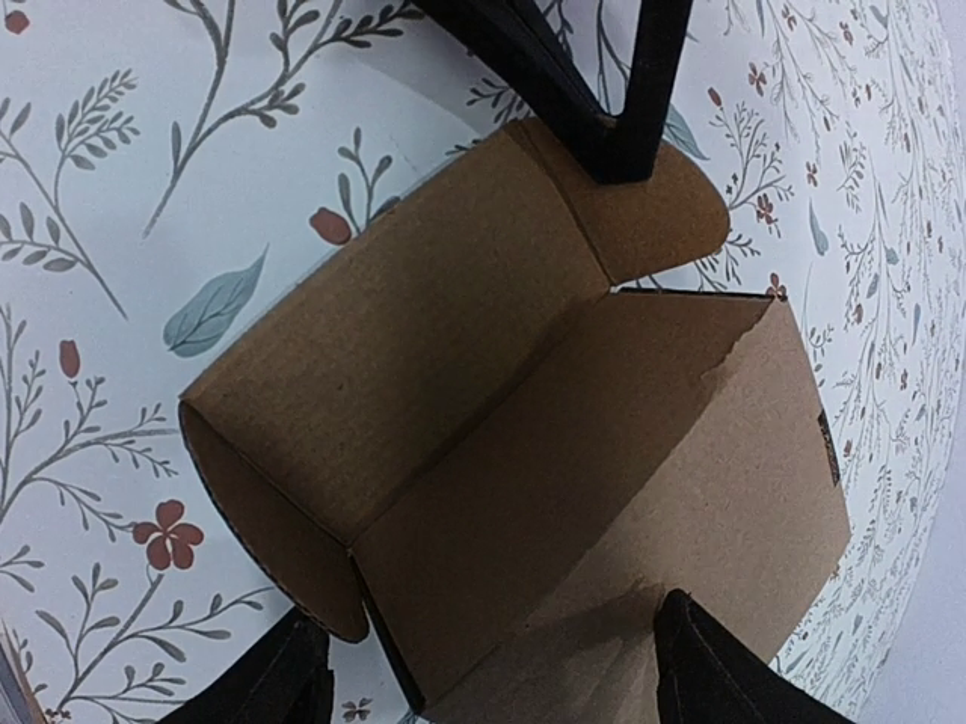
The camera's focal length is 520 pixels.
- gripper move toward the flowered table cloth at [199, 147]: left: 0.066 m; up: 0.090 m; forward: 0.047 m
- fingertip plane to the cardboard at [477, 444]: 0.041 m
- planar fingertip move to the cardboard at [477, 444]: left: 0.003 m; up: 0.016 m
